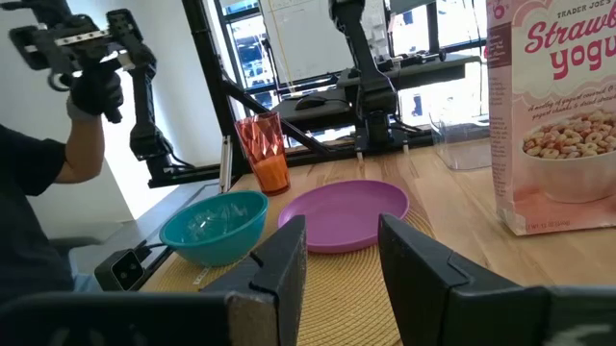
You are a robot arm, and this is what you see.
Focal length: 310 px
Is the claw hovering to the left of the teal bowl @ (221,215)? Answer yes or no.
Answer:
no
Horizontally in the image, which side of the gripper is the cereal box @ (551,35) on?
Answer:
right
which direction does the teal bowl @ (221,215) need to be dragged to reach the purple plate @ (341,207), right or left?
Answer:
right
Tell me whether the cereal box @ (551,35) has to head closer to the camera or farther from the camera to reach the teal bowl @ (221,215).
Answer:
farther
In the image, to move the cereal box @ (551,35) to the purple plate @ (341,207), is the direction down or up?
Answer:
down
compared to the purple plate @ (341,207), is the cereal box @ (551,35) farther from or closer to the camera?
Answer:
closer
